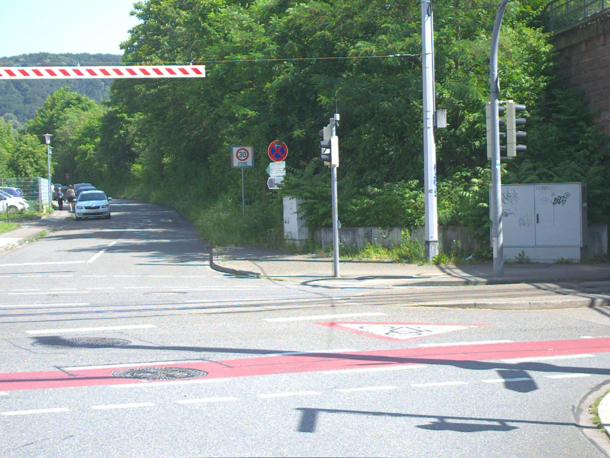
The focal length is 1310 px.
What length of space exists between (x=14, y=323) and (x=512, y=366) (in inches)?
266

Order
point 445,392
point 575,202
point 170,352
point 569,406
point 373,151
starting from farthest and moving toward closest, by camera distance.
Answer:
1. point 373,151
2. point 575,202
3. point 170,352
4. point 445,392
5. point 569,406

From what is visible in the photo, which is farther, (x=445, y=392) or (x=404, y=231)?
(x=404, y=231)

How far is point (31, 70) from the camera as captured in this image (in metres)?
27.4

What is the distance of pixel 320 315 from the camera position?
54.8 ft

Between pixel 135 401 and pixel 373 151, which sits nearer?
pixel 135 401

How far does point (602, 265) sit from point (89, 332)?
15.7 meters

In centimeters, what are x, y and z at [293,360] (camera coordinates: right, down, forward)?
(-11, 128, 1285)

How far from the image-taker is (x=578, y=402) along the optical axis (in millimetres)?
10539

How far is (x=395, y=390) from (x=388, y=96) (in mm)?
20900

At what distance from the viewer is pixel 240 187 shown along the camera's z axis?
55.2 m

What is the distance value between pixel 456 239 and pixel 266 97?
8694 millimetres

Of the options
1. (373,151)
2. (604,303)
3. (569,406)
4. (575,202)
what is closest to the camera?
(569,406)

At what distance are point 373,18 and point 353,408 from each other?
23511mm

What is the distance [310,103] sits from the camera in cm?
3553

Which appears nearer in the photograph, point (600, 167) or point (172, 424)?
point (172, 424)

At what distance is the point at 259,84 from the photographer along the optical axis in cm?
4351

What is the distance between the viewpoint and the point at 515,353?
1363 centimetres

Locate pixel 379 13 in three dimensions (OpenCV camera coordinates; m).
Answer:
(1.78, -5.12, 31.35)

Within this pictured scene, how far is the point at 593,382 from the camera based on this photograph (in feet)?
38.4

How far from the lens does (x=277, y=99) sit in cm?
3588

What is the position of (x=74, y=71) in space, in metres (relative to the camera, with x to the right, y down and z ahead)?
(-4.88, -3.32, 27.58)

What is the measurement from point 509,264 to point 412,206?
5325 mm
